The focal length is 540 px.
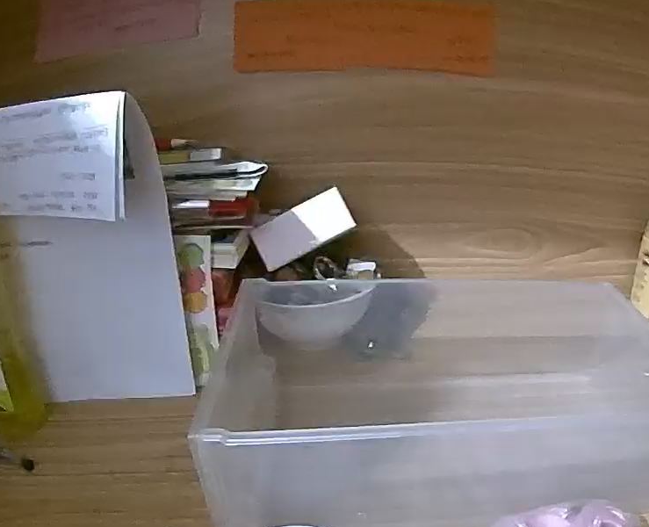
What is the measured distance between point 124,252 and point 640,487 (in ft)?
1.104

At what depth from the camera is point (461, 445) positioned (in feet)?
0.691

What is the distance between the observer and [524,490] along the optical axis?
0.739ft

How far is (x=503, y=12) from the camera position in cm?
40.3

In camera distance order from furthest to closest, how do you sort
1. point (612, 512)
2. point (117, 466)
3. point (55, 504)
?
1. point (117, 466)
2. point (55, 504)
3. point (612, 512)

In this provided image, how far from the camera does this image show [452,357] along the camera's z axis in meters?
0.378

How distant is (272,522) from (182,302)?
16.9cm

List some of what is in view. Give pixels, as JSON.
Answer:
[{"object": "clear bin", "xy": [449, 405]}]

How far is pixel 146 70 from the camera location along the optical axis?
0.417 meters

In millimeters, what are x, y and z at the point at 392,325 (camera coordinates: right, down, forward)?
(47, 43, 369)

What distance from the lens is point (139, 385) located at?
0.369m

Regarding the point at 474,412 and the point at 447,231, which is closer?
the point at 474,412

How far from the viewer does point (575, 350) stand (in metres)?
0.367

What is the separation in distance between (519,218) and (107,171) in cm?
34.8

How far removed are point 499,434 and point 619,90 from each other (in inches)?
14.47

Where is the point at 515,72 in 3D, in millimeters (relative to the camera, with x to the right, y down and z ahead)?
(152, -169, 421)

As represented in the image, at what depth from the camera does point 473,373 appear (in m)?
0.375

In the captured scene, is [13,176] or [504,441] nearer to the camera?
[504,441]
